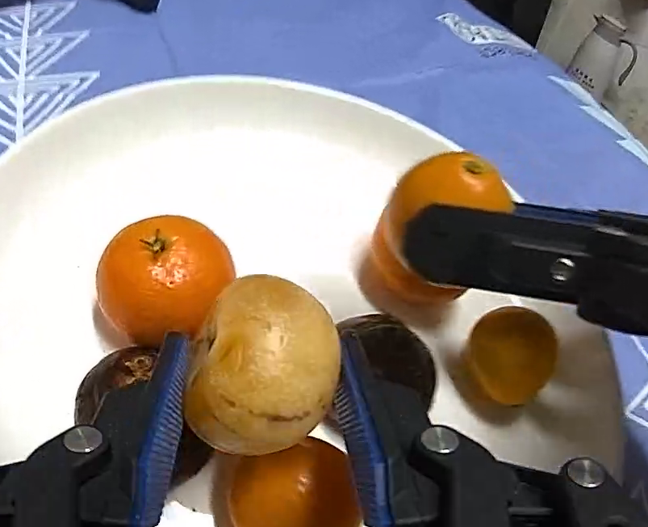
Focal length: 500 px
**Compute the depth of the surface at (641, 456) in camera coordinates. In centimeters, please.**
19.8

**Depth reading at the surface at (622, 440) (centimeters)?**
15.9

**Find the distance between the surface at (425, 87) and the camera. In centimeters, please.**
35.5

